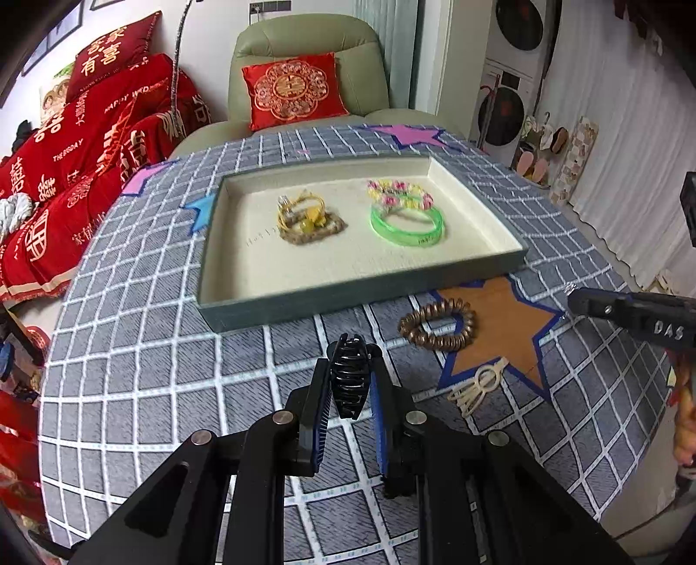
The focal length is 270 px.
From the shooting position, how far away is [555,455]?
12.9 centimetres

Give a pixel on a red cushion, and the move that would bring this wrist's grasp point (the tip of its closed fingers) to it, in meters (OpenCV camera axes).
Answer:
(291,90), offset (-0.242, -0.871, 0.696)

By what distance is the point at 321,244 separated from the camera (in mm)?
247

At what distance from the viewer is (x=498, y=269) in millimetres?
225

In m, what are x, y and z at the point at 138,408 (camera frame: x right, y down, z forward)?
(-0.159, 0.083, 0.141)

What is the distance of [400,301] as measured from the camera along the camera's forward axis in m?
0.213

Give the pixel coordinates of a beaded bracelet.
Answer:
(397,191)

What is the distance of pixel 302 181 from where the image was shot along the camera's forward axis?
0.319 m

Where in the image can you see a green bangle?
(406, 239)

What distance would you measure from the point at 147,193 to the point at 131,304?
0.274m

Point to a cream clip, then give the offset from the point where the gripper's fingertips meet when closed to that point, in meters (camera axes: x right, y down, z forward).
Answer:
[476,387], offset (0.088, 0.028, 0.035)

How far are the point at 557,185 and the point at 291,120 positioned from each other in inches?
79.75

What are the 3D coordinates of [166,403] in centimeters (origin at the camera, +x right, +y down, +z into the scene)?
(-13.2, 7.6, 14.8)

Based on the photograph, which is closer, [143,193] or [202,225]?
[202,225]

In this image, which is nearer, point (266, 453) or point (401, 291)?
point (266, 453)

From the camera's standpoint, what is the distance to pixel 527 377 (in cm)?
17.1

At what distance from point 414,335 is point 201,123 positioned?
5.423ft

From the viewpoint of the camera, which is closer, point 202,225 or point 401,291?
point 401,291

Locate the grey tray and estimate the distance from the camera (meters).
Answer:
(348, 300), 0.197 meters

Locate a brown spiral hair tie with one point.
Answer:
(435, 346)

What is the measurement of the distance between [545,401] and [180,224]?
0.417 m

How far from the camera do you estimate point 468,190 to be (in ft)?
0.935

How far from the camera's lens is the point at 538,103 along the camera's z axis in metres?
1.345
